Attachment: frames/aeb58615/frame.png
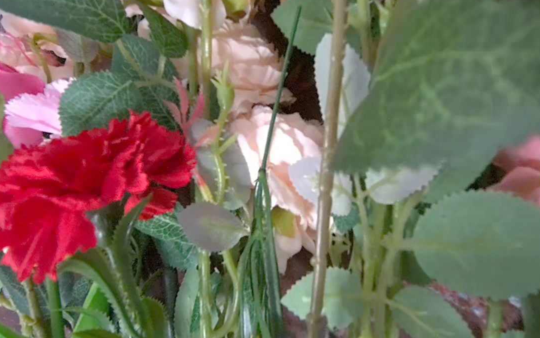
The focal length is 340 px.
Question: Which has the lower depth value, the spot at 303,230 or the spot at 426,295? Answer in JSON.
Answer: {"value": "spot at 426,295"}

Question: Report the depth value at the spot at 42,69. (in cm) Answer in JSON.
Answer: {"value_cm": 22.8}

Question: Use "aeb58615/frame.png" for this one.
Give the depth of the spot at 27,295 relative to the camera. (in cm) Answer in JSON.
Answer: {"value_cm": 19.4}

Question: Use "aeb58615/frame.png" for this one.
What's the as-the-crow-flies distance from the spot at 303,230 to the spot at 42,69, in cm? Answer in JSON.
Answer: {"value_cm": 19.7}

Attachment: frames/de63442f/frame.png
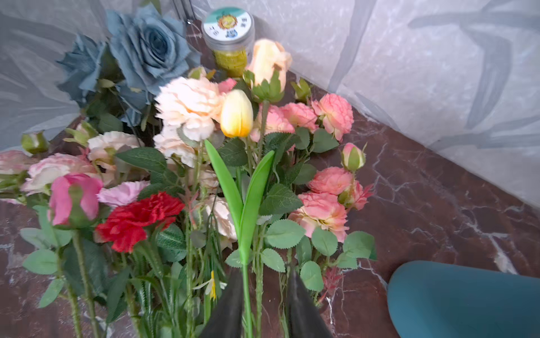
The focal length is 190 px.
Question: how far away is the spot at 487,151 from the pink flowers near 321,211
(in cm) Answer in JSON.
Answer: {"value_cm": 29.4}

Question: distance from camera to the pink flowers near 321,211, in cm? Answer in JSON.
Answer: {"value_cm": 21.7}

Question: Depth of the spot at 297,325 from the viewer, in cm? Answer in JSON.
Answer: {"value_cm": 7.0}

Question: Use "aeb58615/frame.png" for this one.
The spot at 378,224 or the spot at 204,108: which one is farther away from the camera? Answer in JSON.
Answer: {"value": "spot at 204,108"}

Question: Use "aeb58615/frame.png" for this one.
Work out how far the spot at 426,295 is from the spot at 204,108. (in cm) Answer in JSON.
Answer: {"value_cm": 10.7}

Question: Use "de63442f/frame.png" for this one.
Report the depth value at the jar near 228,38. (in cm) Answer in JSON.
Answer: {"value_cm": 28.9}

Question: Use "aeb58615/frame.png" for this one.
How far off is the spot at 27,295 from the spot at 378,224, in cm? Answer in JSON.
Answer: {"value_cm": 18.8}

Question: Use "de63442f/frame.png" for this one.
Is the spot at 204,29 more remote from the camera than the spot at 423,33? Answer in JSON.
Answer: {"value": true}

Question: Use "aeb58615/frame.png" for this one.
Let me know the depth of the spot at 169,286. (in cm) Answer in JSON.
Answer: {"value_cm": 20.1}

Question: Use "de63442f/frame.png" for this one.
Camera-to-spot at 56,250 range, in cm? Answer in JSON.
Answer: {"value_cm": 22.8}

